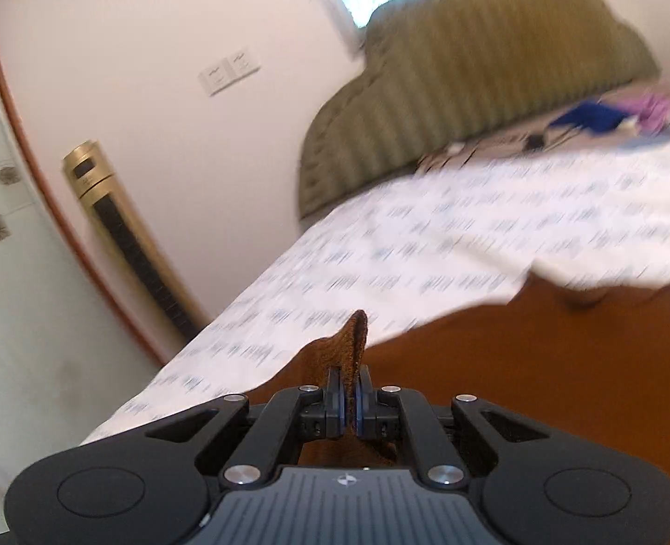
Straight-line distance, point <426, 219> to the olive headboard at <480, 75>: 33 inches.
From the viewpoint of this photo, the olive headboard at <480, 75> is 39 inches away.
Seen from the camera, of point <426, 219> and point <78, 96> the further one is point <78, 96>.
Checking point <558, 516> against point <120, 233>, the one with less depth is point <558, 516>.
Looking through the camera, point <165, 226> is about 42 inches away.
